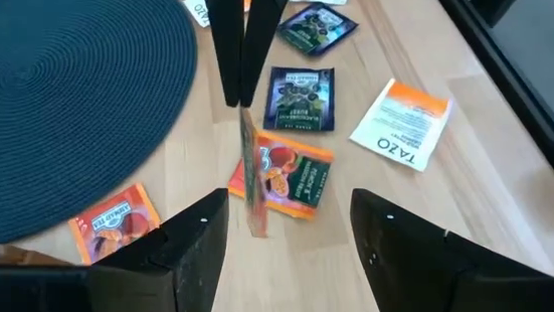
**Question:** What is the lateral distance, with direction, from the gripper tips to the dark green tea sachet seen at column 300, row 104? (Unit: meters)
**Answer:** right 0.032 m

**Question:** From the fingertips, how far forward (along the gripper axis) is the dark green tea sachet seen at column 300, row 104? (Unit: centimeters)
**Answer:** 20.9 cm

